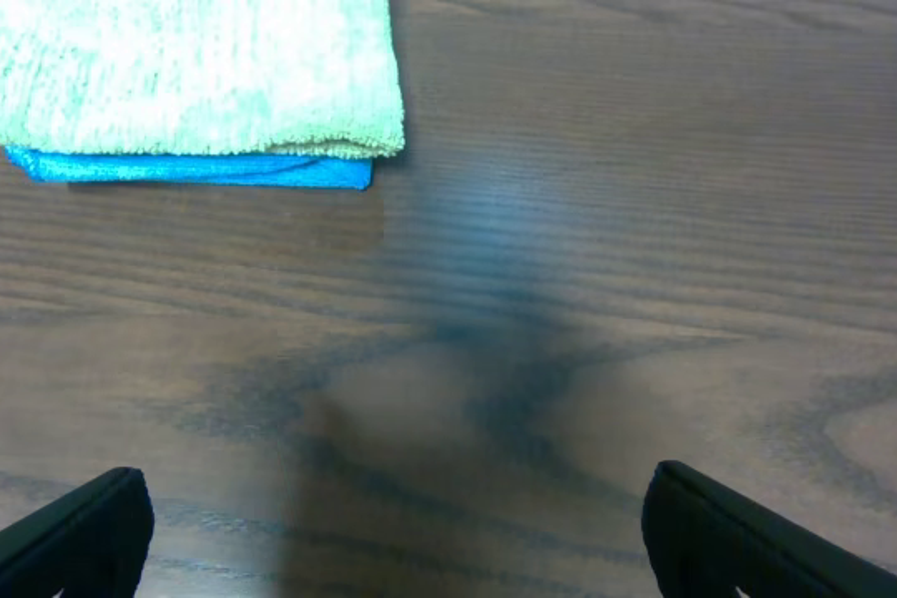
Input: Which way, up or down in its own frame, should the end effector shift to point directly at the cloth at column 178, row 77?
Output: Up.
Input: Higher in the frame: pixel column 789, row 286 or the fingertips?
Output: Pixel column 789, row 286.
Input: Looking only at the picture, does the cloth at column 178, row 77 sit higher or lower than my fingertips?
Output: Higher.
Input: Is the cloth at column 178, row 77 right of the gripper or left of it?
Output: Left.
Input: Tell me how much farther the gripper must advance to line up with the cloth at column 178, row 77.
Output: 152 mm.
